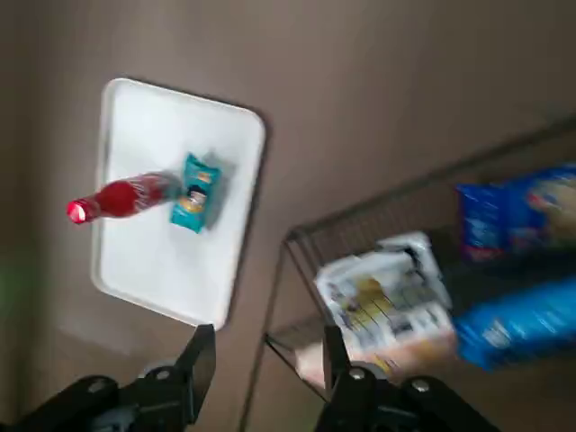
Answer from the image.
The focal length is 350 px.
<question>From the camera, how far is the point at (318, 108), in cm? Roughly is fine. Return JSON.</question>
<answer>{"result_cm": 48}</answer>
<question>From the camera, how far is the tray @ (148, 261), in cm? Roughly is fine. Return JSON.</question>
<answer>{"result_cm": 61}</answer>
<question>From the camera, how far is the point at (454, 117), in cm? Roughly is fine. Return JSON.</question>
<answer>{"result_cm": 44}</answer>
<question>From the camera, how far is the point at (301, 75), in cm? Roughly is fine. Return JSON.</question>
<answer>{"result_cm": 48}</answer>
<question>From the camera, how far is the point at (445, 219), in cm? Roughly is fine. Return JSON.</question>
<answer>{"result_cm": 47}</answer>
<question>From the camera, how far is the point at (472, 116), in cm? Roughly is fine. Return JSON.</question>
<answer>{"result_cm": 44}</answer>
